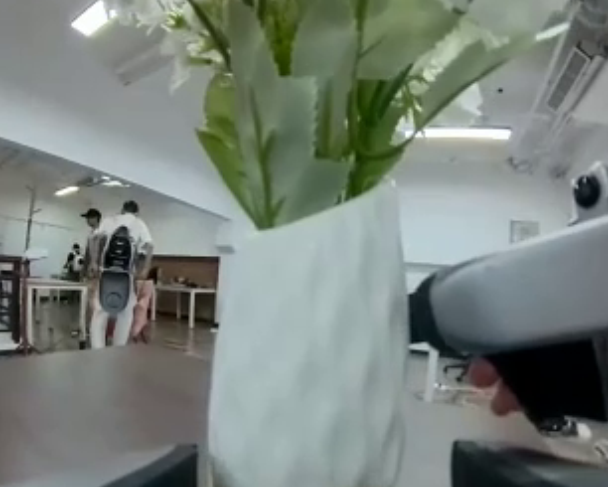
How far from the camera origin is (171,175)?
4.38m

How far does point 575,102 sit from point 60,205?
8404 millimetres

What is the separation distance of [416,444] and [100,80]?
458.3 centimetres

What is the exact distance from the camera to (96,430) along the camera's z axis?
0.795ft

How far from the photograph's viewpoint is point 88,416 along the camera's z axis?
0.27m

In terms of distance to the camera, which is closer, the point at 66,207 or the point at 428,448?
the point at 428,448

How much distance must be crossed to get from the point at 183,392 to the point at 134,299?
9.750ft

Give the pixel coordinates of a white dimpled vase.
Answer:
(303,408)

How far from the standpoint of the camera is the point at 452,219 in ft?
13.82

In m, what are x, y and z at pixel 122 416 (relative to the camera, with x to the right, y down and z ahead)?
(-0.216, 0.192, 0.284)

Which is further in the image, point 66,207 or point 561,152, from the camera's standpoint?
point 66,207

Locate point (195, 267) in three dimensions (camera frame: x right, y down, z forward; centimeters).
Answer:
(-211.5, 42.9, 571.2)

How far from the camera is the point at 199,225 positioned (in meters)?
5.70

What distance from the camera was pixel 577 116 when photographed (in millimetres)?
2259

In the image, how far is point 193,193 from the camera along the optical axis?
4.77 m

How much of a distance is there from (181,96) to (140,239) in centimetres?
236.2

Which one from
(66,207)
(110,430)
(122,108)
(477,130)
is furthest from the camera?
(66,207)

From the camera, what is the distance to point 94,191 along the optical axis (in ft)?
19.35
